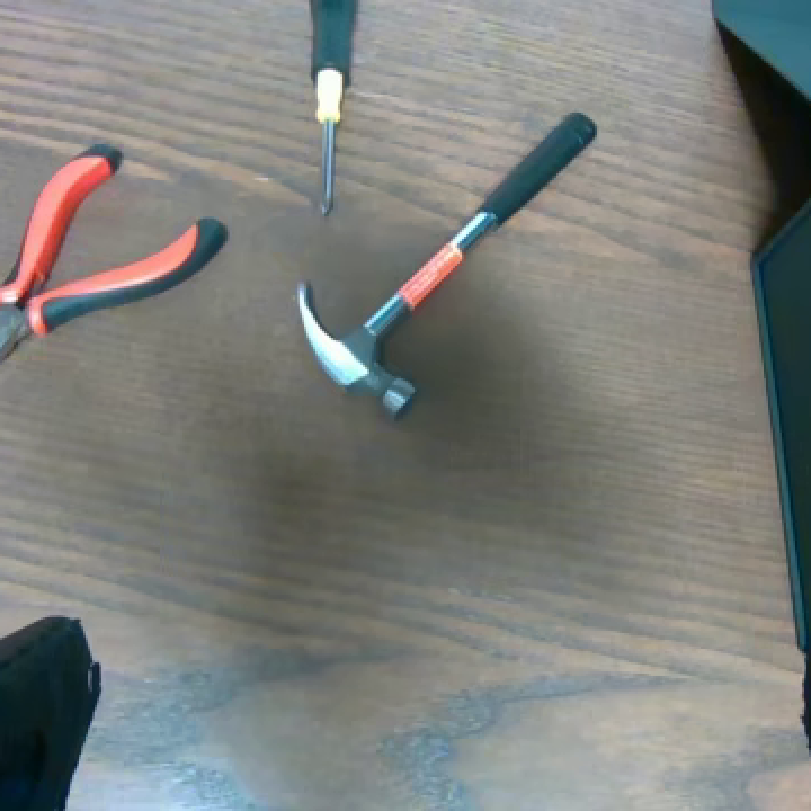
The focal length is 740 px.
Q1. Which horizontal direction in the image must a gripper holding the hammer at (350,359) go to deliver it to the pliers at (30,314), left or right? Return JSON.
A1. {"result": "left"}

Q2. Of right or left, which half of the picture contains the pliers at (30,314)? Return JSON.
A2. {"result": "left"}

